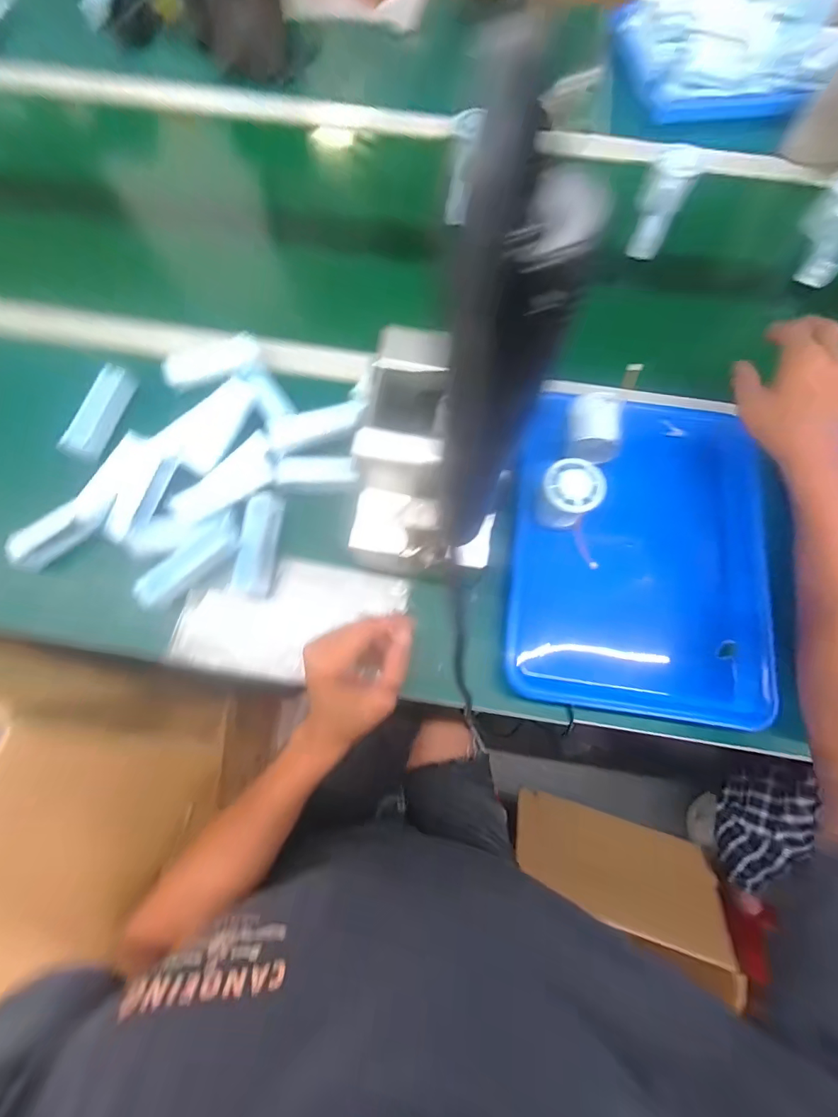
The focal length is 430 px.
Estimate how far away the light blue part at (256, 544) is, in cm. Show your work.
Opposite edges: (270, 489), (248, 597)
Actual size ≈ 11.5 cm
Size in the image = √((270 − 248)² + (597 − 489)²) = 110 px
Distance from the camera = focal length × actual size / size in the image = 430 × 11.5 / 110 = 45.0 cm
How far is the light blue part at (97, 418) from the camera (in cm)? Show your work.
Opposite edges: (126, 369), (74, 457)
Actual size ≈ 11.5 cm
Size in the image = √((126 − 74)² + (457 − 369)²) = 102 px
Distance from the camera = focal length × actual size / size in the image = 430 × 11.5 / 102 = 48.5 cm
